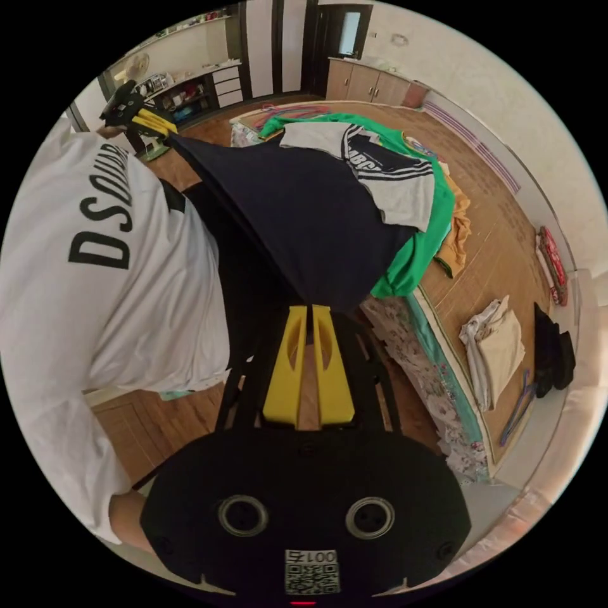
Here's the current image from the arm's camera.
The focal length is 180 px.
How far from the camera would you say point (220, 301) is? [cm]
26.5cm
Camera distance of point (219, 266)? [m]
0.286m
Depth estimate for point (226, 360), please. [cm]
28.7cm
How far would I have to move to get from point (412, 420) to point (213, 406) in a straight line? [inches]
44.1in
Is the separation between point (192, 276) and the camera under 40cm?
yes
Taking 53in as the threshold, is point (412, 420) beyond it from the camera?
no
